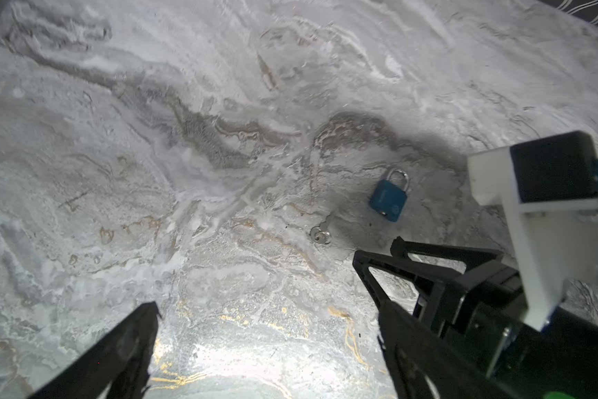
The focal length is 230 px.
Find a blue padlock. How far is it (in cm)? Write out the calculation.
Pixel: (389, 196)
Edge pixels: (377, 186), (405, 200)
Size in pixels = sqrt((405 - 377)**2 + (200 - 186)**2) = 31 px
Real size ~ 3.8 cm
Depth = focal length * real size / size in pixels = 230 * 3.8 / 31 = 28.2 cm
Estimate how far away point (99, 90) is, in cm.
25.3
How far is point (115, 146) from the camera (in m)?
0.25
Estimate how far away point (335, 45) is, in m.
0.32
